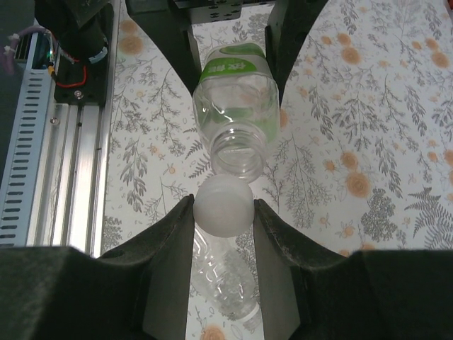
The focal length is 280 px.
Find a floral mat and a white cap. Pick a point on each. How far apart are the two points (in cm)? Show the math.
Floral mat: pixel (368, 127), depth ≈ 48.2 cm
White cap: pixel (224, 205), depth ≈ 13.7 cm
Gap in the image plane ≈ 26.2 cm
Depth gap = 48.2 - 13.7 = 34.5 cm
Total distance = sqrt(gap in the image plane^2 + depth gap^2) = sqrt(26.2^2 + 34.5^2) = 43.3 cm
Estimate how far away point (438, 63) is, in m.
0.565
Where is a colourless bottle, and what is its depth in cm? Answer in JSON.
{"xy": [228, 287], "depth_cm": 36.1}
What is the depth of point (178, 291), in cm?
9.6
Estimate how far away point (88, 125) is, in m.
0.406
